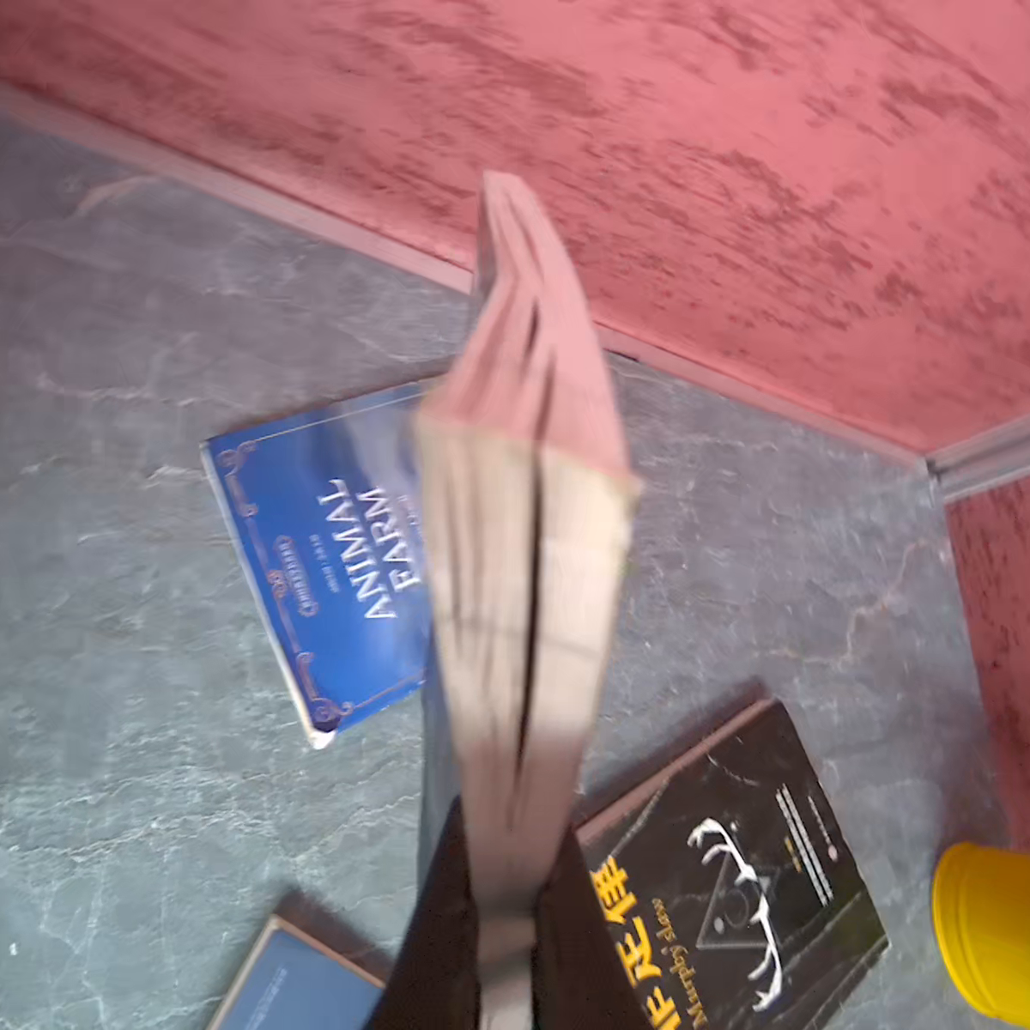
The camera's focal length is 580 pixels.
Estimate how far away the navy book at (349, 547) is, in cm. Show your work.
True size ≈ 14.7 cm
Edges: (312, 411), (393, 703)
Apparent size = √((393 − 312)² + (703 − 411)²) = 303 px
Depth = focal length × true size ÷ apparent size = 580 × 14.7 ÷ 303 = 28.1 cm
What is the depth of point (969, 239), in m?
0.348
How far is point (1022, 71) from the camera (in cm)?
26.7
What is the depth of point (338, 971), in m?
0.249
